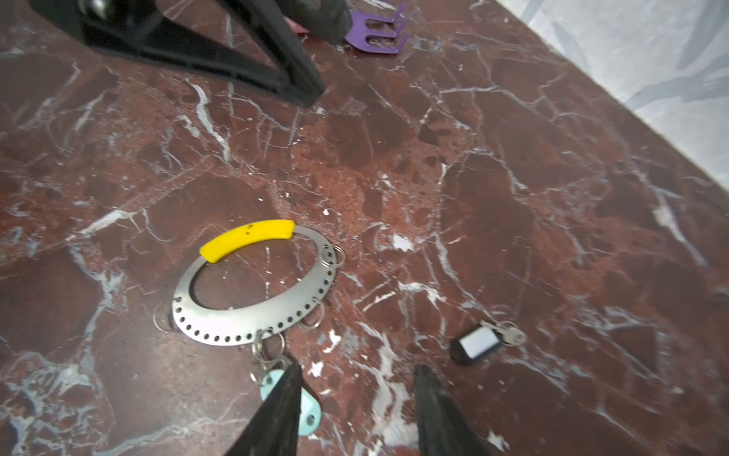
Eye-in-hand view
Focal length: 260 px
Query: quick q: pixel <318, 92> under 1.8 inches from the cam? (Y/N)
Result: N
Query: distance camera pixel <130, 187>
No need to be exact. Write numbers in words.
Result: ten inches
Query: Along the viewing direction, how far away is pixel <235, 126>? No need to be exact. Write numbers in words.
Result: eleven inches
